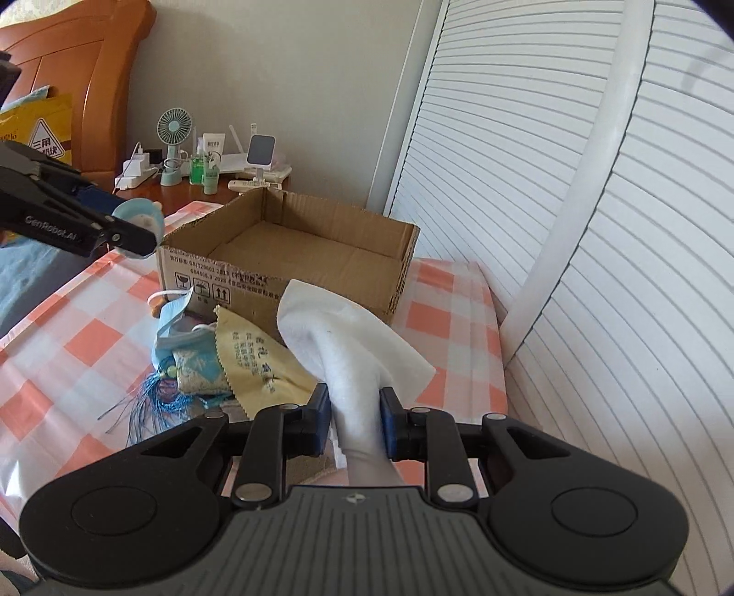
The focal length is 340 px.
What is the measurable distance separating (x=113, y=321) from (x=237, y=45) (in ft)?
2.90

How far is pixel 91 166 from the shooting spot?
647 millimetres

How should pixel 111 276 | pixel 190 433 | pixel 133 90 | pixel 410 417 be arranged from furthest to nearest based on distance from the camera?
1. pixel 133 90
2. pixel 111 276
3. pixel 410 417
4. pixel 190 433

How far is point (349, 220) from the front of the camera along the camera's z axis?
1.639 ft

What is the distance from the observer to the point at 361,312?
0.17 m

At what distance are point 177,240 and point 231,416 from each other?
211 mm

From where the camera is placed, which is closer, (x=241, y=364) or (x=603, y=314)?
(x=241, y=364)

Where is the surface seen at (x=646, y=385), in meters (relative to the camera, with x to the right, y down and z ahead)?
(0.269, 0.067, 0.231)

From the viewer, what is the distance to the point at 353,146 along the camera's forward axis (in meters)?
0.99

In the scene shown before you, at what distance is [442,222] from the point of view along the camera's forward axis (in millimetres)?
734

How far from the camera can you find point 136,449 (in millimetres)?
68

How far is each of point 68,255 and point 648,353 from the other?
953mm

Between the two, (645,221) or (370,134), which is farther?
(370,134)

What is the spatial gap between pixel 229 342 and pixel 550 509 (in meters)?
0.27

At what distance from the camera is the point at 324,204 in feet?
1.62

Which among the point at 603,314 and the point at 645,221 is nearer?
the point at 645,221

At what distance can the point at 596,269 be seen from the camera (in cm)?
30.4

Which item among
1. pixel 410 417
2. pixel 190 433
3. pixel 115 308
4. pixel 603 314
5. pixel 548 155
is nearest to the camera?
pixel 190 433

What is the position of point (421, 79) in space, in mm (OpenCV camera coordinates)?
(187, -698, 831)

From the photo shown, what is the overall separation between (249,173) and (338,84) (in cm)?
38.0

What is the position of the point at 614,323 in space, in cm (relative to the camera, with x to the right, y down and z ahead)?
(26.0, 1.0, 27.8)

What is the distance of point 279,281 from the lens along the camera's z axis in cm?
29.0

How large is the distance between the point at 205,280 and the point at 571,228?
1.322 ft
